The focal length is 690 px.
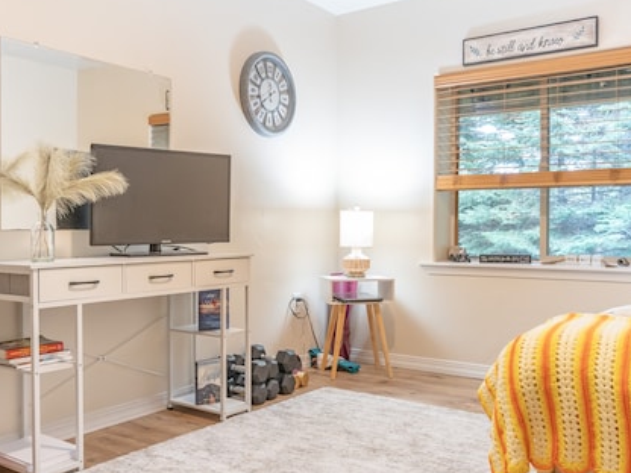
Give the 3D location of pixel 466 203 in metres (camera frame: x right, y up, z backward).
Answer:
(1.06, 0.23, -4.94)

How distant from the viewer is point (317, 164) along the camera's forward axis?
5.11 m

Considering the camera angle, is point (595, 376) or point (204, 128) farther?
point (204, 128)

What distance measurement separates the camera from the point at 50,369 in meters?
2.74

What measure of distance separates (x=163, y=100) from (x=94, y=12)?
578mm

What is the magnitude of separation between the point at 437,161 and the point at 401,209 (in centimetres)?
43

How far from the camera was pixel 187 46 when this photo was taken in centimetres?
396

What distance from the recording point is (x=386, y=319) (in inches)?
201

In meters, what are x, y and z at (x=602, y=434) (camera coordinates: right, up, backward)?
(0.80, -0.56, -1.97)

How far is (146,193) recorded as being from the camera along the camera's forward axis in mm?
3389

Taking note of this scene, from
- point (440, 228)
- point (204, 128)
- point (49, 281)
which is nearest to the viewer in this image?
point (49, 281)

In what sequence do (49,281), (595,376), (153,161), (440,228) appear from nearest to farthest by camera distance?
(595,376) < (49,281) < (153,161) < (440,228)

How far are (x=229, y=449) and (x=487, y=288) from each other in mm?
2272

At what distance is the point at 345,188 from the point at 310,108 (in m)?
0.67

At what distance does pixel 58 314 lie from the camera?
3.23 m

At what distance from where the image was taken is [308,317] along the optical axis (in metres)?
5.05

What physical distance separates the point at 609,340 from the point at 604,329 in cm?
7

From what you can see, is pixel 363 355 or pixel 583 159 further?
pixel 363 355

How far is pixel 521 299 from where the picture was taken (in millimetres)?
4538

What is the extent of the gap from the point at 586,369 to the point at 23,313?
235 centimetres

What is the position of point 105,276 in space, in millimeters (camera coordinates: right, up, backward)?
(-905, -173, -2955)

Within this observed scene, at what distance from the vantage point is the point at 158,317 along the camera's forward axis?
3.79 meters
